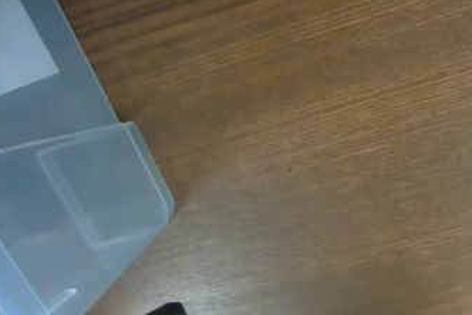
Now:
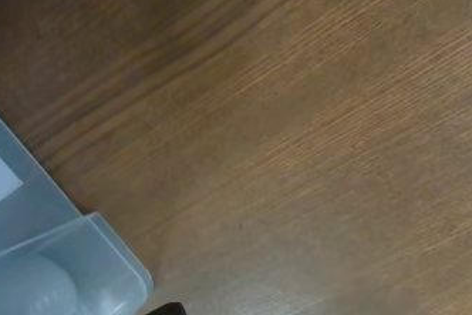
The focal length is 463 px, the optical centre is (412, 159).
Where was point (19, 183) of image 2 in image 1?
[54, 70]
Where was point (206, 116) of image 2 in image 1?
[288, 46]
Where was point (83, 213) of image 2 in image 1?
[120, 119]
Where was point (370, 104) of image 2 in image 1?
[464, 75]
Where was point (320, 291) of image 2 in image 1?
[354, 254]
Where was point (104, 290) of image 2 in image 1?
[120, 207]
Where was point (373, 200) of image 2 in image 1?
[437, 172]
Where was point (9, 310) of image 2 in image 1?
[16, 206]
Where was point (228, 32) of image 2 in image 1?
out of view
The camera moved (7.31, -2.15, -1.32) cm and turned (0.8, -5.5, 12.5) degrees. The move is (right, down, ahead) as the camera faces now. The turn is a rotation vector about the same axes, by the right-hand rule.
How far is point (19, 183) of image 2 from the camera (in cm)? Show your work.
In image 1: (54, 70)
Lens distortion: too large to triangulate
Depth by eye ≈ 31.9 cm
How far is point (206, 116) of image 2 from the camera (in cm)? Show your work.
In image 1: (288, 46)
Lens distortion: small
Without the rotation = (288, 46) rotated by (-0.8, 5.5, -12.5) degrees = (314, 79)
Parallax in x = 314 - 206 = 108 px
Pixels from centre = 314 - 412 = -98 px
Depth = (focal length * move right - pixels from centre * move ahead) / parallax = (463 * 7.31 - (-98) * (-1.32)) / 108 = (3384.53 - 129.36) / 108 = 3255.17 / 108 = 30.1 cm
